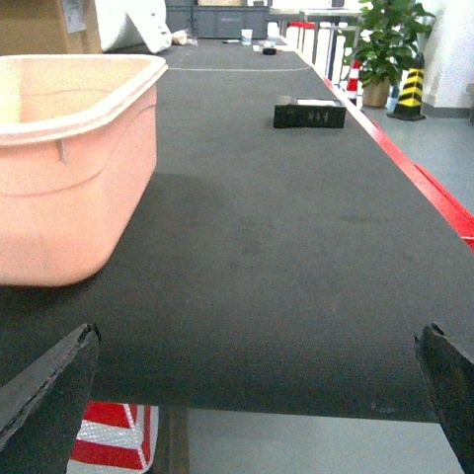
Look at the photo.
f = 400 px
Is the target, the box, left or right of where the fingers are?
Left.
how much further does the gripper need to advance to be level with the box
16.5 cm.
